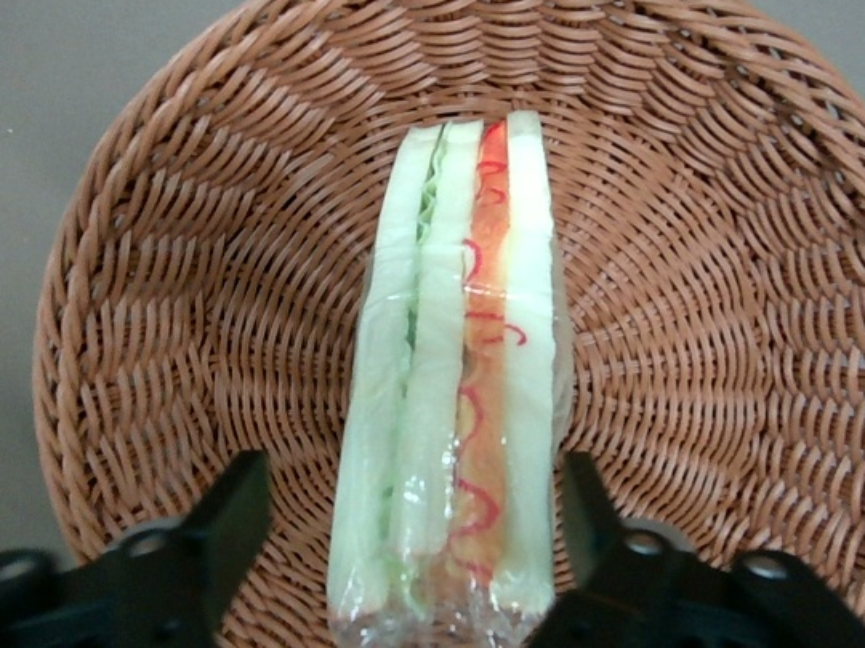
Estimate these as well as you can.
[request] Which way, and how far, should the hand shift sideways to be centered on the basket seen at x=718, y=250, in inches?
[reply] Right 4.2 inches
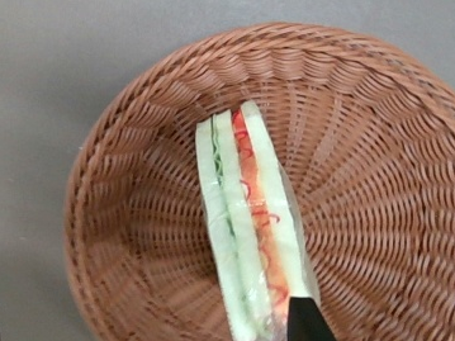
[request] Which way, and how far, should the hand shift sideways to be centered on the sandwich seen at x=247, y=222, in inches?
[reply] Right 2.0 inches
